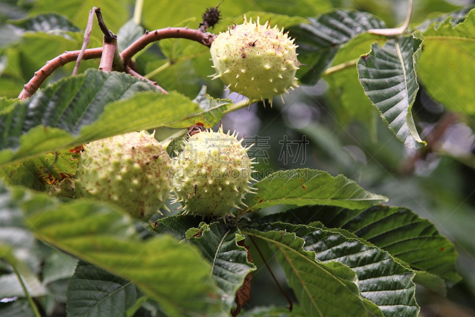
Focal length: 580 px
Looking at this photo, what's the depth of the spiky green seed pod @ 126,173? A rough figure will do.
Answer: 12 in
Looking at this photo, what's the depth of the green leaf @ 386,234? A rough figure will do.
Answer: 15 in
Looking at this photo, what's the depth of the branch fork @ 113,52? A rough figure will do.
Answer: 13 in
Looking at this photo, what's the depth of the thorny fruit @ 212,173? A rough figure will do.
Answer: 13 in
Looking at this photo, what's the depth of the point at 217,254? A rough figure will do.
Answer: 13 in
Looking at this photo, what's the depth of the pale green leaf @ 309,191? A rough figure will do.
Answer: 14 in
